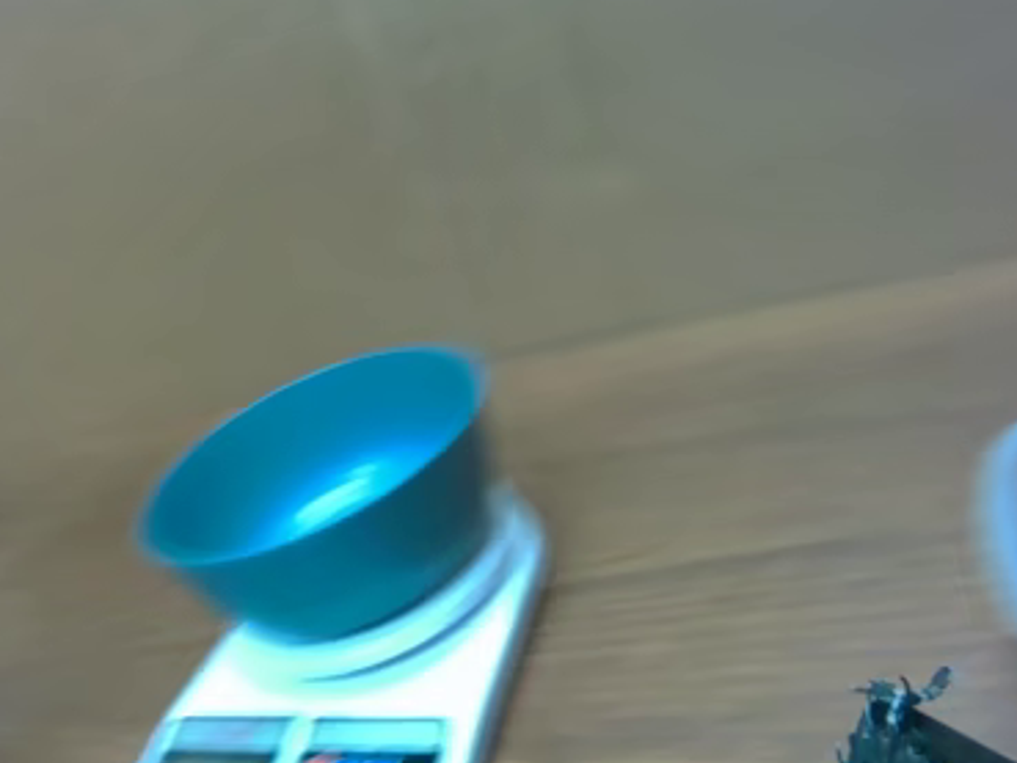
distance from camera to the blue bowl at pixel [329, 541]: 0.331 m
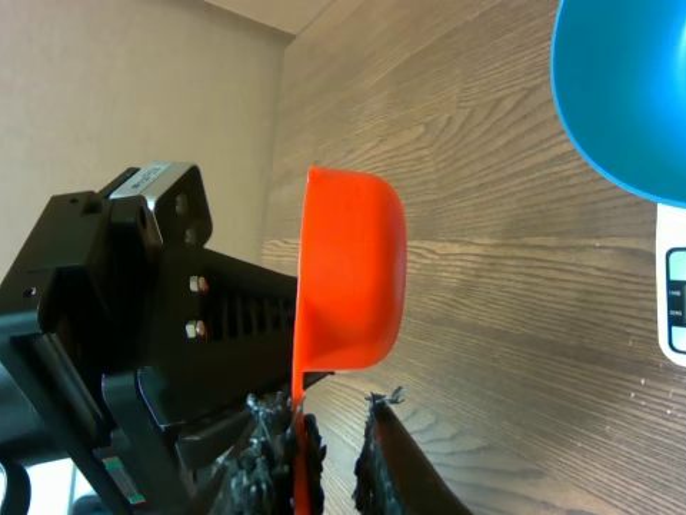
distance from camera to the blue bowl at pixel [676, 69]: 0.226 m
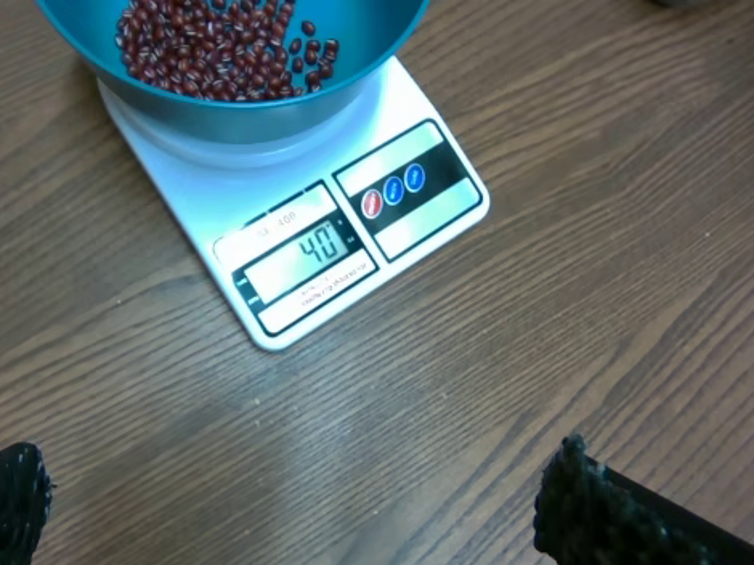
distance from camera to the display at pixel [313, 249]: 0.265 m
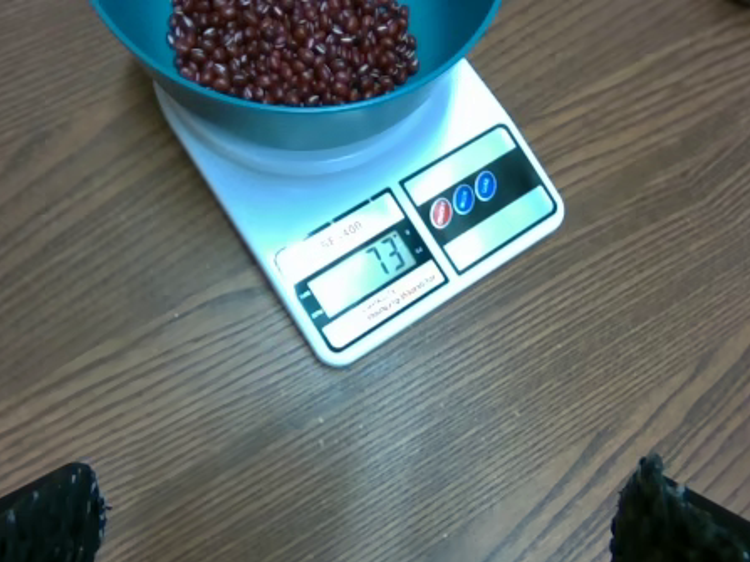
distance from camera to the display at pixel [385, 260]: 0.266 m
